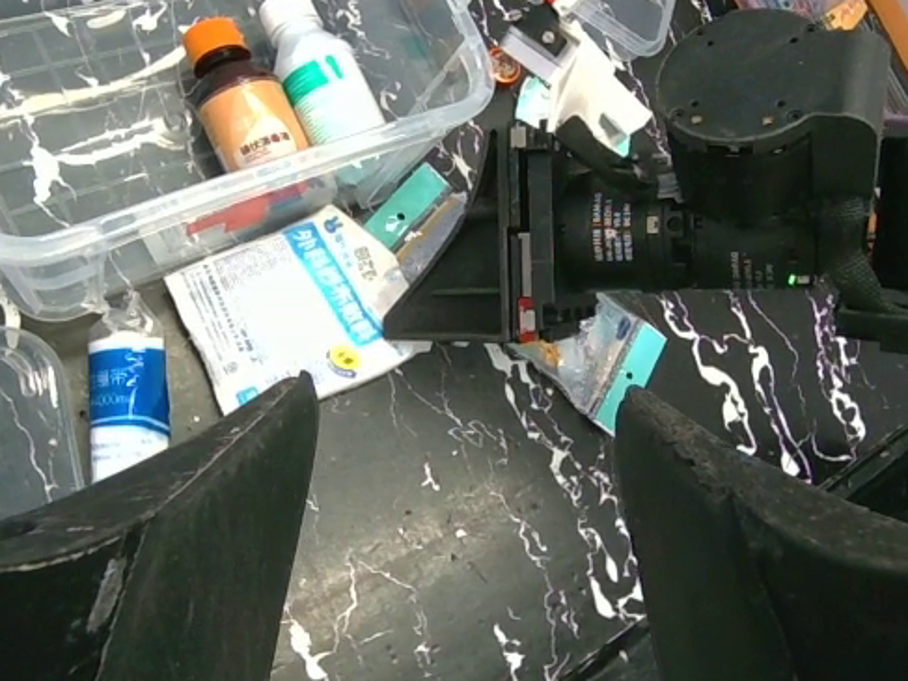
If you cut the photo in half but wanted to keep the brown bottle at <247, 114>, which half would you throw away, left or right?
Right.
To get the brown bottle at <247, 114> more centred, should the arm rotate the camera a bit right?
No.
